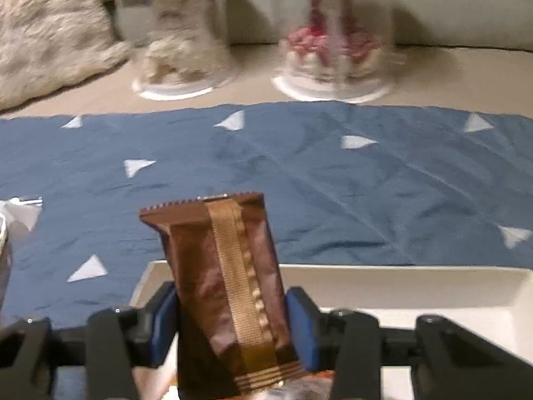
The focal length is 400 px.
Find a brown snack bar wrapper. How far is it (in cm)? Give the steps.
Location: (218, 245)
Edges: (200, 199), (243, 394)
Size in pixels = √((243 − 200)² + (394 − 199)²) = 200 px
Real size ≈ 6.8 cm
Distance from the camera = focal length × real size ÷ size in pixels = 400 × 6.8 ÷ 200 = 13.6 cm
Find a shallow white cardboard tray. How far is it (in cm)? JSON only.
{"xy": [500, 304], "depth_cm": 28.7}
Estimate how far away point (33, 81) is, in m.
0.678
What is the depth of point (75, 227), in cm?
44.7
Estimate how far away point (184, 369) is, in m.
0.123
